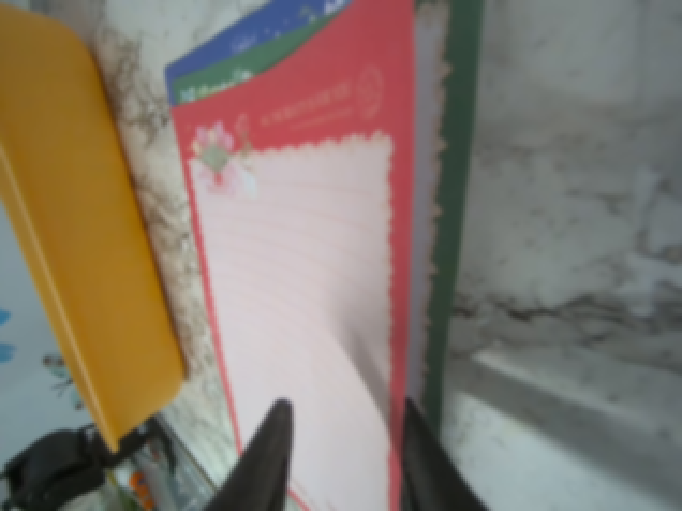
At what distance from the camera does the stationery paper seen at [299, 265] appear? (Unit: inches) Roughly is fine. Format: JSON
{"value_in": 5}
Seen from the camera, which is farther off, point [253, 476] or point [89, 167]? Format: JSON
{"value": "point [89, 167]"}
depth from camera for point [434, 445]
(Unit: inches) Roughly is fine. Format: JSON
{"value_in": 3}
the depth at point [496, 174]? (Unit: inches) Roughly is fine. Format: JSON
{"value_in": 3}
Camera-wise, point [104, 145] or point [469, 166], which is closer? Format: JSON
{"value": "point [469, 166]"}
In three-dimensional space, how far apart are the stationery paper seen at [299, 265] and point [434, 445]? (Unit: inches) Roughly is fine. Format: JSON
{"value_in": 3}
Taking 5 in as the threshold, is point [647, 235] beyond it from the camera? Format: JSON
{"value": false}
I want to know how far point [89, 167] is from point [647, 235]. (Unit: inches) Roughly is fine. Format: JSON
{"value_in": 12}
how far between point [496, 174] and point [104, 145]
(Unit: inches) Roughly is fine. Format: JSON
{"value_in": 11}
